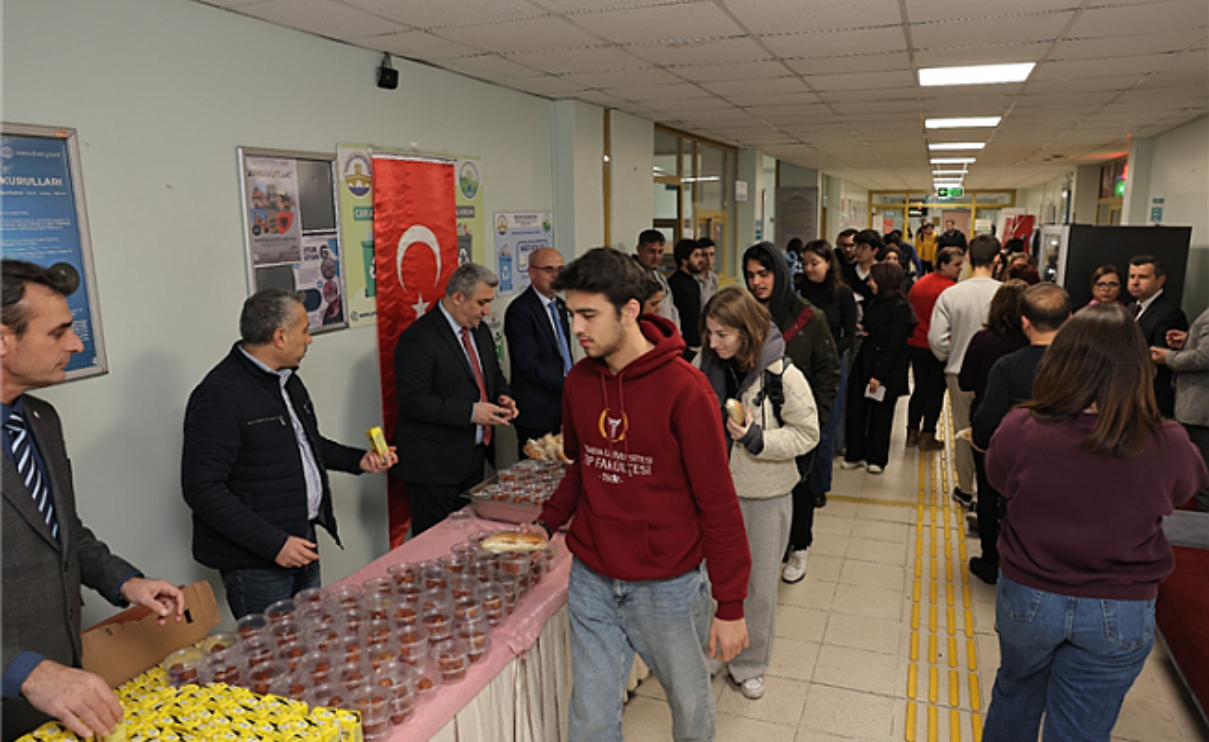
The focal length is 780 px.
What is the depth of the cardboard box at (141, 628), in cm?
209.6
